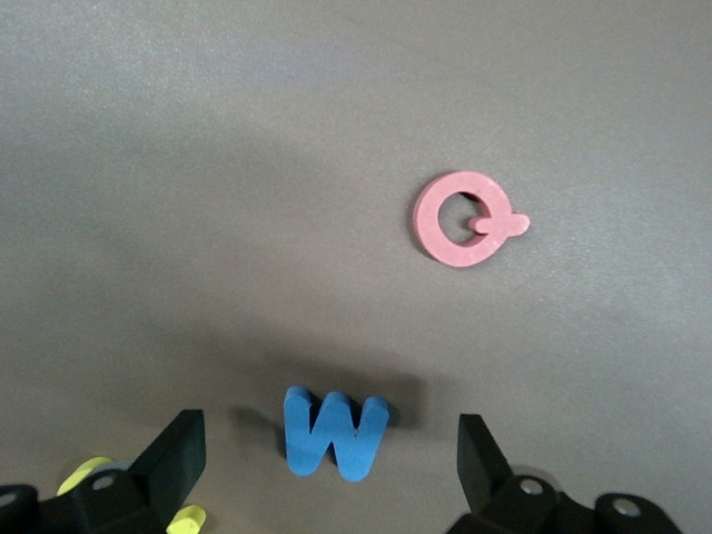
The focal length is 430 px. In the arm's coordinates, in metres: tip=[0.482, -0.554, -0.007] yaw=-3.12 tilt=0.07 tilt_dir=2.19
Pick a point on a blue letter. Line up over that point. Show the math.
Blue letter: pixel (307, 442)
Spot straight below the gripper: (332, 434)
Offset right in the image ≈ -0.009 m
Offset up in the image ≈ 0.001 m
Image right, in the arm's axes = (cos(yaw), sin(yaw)) = (cos(-3.12), sin(-3.12)) = (-1.000, -0.022)
Image up, in the arm's axes = (-sin(yaw), cos(yaw)) = (0.022, -1.000)
Move = offset right × image right + offset up × image up = -0.009 × (-1.000, -0.022) + 0.001 × (0.022, -1.000) = (0.009, -0.001) m
Goal = tip + move = (0.482, -0.554) + (0.009, -0.001) = (0.491, -0.555) m
Distance to move = √(0.009² + (-0.001)²) = 0.009 m
Lined up before moving (within 0.02 m)? 0.009 < 0.02, so yes
